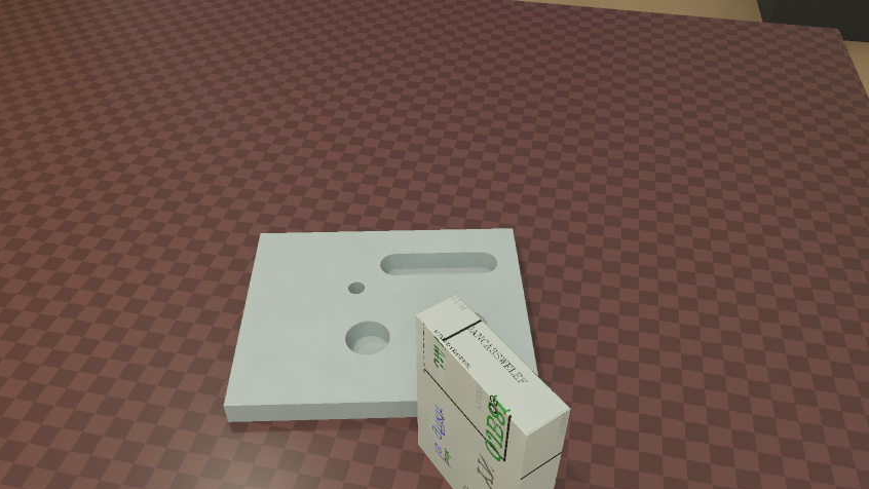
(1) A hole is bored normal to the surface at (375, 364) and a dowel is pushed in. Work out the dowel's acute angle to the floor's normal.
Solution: around 0 degrees
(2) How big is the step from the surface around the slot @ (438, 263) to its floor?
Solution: around 15 millimetres
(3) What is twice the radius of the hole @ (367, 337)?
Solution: around 28 millimetres
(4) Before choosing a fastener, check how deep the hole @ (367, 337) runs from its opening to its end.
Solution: around 14 millimetres
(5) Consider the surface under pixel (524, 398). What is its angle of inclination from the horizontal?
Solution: around 0 degrees
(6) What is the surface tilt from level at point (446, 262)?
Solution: around 89 degrees
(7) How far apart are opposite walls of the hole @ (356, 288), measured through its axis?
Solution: around 11 millimetres
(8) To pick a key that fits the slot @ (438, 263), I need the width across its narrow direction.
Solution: around 22 millimetres
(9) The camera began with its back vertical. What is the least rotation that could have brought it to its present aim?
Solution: around 42 degrees
